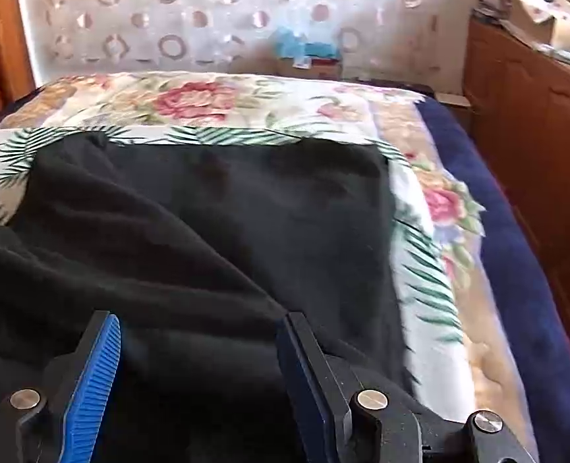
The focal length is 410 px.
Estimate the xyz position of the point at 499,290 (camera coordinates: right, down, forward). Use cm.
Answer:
(37.1, 9.8, 63.4)

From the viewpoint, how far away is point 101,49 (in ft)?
6.413

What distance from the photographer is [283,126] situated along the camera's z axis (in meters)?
1.163

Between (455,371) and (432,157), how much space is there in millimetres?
977

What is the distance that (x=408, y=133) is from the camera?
1187mm

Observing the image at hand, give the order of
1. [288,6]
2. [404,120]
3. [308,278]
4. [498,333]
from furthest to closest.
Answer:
1. [288,6]
2. [404,120]
3. [498,333]
4. [308,278]

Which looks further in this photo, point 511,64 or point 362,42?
point 362,42

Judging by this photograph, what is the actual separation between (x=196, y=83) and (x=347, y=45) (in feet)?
3.045

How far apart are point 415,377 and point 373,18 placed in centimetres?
201.5

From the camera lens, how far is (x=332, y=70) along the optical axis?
180.8 cm

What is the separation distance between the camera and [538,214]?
1347mm

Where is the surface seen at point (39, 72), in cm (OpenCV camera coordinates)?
(-142.4, -96.5, 202.9)

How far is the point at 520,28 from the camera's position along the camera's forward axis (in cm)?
137.6

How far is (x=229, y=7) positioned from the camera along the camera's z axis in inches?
72.17

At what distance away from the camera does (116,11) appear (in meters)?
1.822

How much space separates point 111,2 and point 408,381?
2247 mm

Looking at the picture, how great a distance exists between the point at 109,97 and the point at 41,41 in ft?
3.799

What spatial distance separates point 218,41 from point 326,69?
1.928 ft

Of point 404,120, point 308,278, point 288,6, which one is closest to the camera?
point 308,278

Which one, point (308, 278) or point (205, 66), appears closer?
point (308, 278)

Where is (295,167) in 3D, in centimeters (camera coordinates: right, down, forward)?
(0.8, -4.6, 30.2)

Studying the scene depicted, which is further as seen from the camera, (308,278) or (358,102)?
(358,102)

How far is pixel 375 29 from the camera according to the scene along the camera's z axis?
186.3 centimetres
